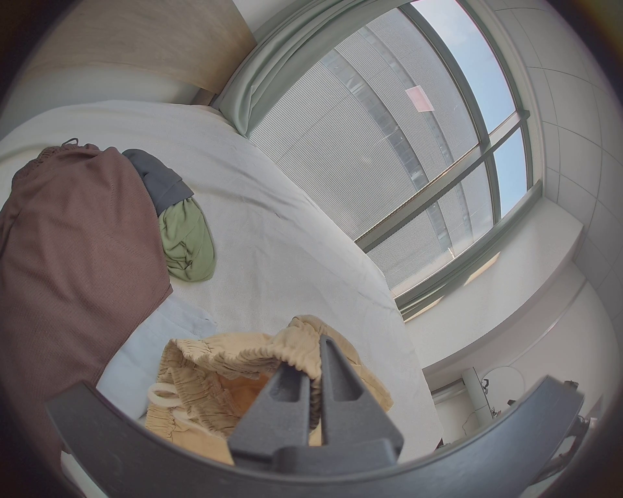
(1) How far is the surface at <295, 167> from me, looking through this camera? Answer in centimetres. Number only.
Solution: 115.3
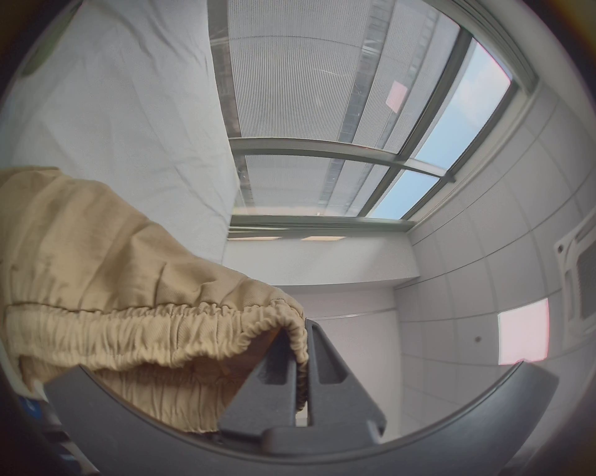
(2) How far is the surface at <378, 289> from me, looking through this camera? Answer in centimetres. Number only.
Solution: 261.9
